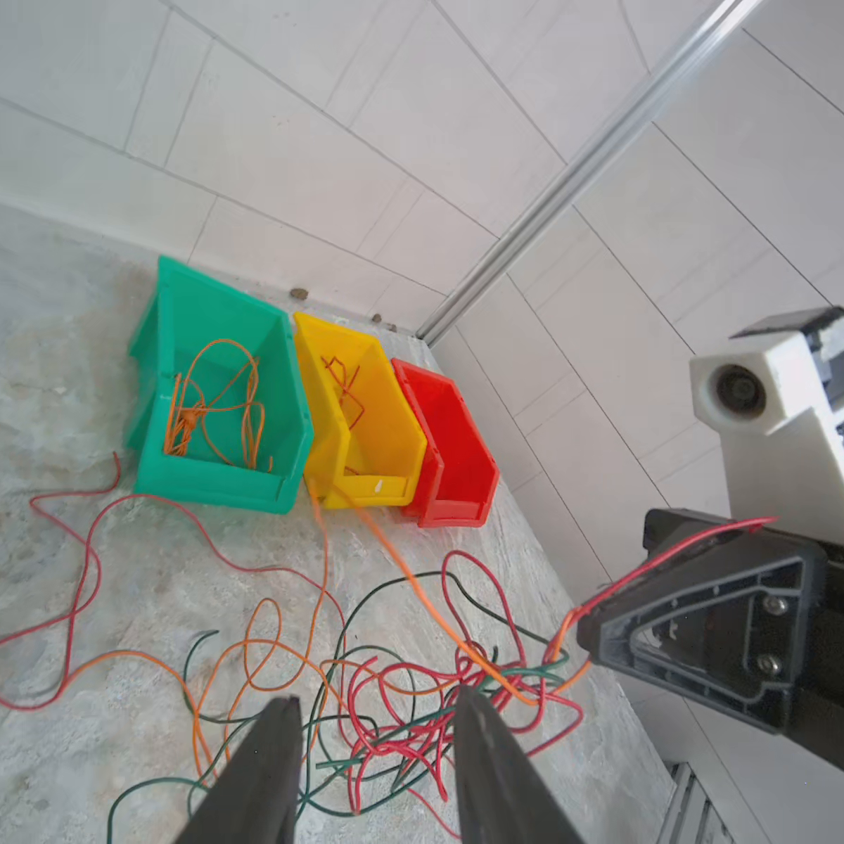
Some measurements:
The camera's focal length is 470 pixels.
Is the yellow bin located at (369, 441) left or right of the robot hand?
left
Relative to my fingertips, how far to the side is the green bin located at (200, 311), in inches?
6.2 left
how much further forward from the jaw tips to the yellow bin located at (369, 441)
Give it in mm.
406
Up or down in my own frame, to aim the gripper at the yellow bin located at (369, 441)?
down
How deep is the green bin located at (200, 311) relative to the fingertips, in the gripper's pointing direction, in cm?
35.3
